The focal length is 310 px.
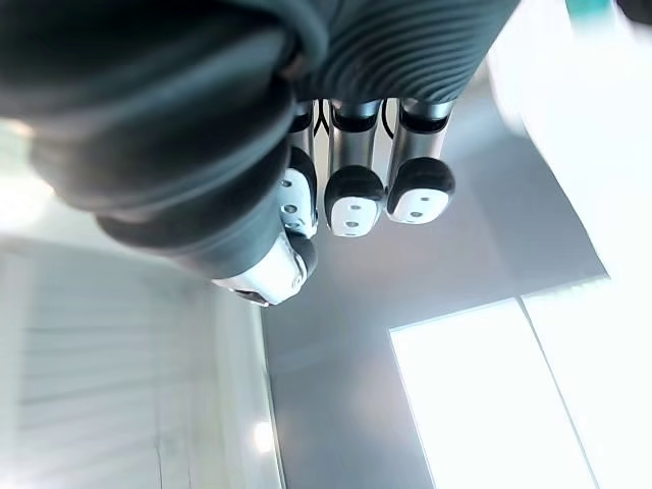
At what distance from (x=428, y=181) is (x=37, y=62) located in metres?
0.115

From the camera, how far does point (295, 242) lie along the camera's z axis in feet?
0.462

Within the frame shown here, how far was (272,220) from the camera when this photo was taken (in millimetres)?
87

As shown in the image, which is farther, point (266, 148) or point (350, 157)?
point (350, 157)

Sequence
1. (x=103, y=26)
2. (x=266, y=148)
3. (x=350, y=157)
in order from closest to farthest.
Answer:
(x=103, y=26) < (x=266, y=148) < (x=350, y=157)

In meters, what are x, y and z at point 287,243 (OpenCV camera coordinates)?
(-0.012, -0.005, 0.119)

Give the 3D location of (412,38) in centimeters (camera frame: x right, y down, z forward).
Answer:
(2.0, -4.7, 6.6)

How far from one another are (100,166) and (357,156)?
103 mm

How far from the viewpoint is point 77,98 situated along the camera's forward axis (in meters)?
0.045

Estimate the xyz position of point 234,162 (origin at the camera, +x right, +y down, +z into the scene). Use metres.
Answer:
(-0.016, -0.018, 0.059)

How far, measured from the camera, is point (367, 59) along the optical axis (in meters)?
0.070

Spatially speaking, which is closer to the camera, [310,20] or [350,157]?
[310,20]

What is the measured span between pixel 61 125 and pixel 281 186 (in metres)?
0.083

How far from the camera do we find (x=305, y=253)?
0.143m

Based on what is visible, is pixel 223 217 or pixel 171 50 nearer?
pixel 171 50

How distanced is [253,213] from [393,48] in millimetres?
48

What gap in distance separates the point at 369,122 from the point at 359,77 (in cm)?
5.6

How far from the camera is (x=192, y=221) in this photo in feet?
0.225

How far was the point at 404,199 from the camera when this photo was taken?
127 mm

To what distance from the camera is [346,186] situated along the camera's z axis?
5.24 inches

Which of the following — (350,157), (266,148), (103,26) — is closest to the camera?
(103,26)

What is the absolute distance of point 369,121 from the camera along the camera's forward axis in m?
0.127

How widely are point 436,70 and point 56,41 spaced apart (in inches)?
2.90
